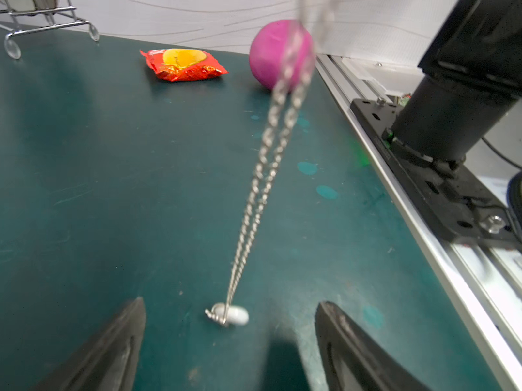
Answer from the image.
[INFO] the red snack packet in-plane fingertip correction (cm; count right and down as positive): (-7.1, -9.6)
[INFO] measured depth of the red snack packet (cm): 28.4
